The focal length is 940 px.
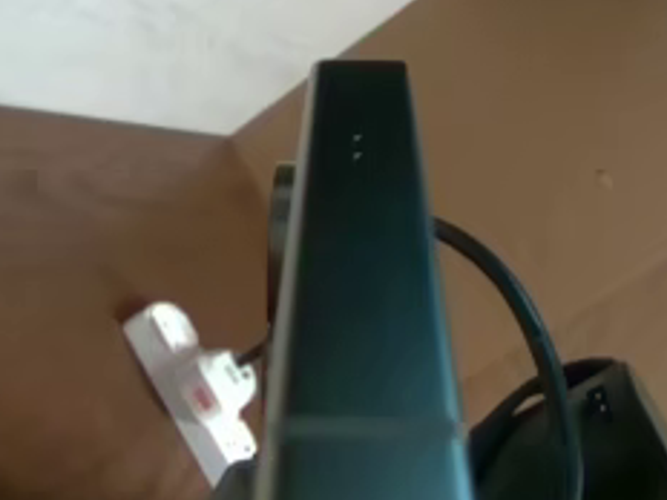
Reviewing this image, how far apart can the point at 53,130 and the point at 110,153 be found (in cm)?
8.4

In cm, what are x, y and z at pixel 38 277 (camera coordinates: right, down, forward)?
(-22.0, 1.9, 71.2)

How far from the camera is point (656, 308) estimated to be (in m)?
1.045

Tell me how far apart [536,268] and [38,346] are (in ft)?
2.019

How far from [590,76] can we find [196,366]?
1.944 ft

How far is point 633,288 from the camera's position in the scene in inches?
41.42

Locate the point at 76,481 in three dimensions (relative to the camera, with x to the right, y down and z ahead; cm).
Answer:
(-16.6, 14.9, 62.3)

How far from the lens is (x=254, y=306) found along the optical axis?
1.017 m

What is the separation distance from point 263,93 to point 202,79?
0.161 m

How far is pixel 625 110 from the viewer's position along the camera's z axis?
3.440ft

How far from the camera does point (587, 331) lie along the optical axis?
3.513ft

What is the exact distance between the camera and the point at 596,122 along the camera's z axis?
1.062 meters

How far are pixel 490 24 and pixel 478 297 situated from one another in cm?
32.8

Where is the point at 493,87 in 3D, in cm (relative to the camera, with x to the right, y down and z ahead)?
(19.2, -19.6, 110.6)

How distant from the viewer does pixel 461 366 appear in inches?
44.10

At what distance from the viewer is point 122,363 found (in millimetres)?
743

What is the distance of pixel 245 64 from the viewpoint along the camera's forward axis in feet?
3.367
